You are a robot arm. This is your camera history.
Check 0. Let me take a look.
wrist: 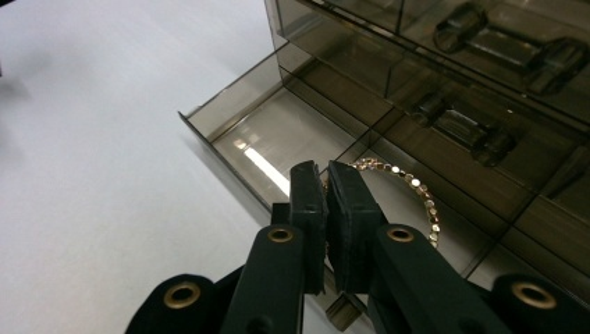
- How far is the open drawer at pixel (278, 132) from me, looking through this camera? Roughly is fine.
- 184 millimetres.
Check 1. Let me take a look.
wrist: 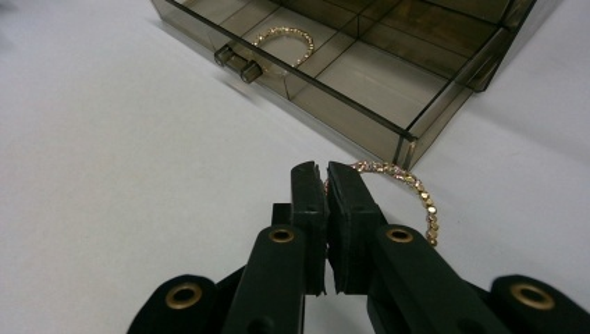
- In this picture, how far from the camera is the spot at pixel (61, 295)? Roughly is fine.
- 136 millimetres.
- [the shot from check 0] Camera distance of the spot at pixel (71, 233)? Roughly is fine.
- 169 millimetres.
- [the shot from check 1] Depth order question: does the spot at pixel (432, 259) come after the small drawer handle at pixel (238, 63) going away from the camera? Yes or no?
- No.
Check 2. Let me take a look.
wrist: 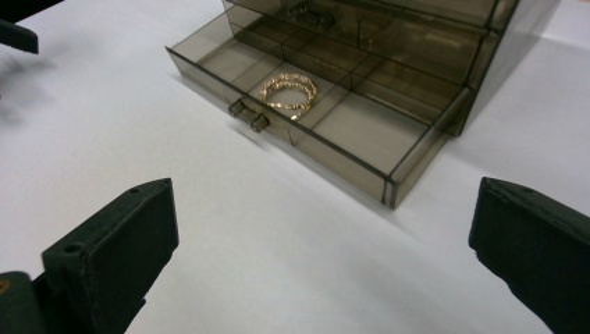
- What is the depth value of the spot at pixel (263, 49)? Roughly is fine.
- 280 millimetres.
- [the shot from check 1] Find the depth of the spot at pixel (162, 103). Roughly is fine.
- 195 millimetres.
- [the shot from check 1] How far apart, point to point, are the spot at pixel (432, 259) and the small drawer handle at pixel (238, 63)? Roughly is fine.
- 156 millimetres.
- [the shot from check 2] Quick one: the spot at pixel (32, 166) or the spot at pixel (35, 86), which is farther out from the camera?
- The spot at pixel (35, 86).
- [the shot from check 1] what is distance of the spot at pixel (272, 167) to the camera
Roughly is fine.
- 158 millimetres.
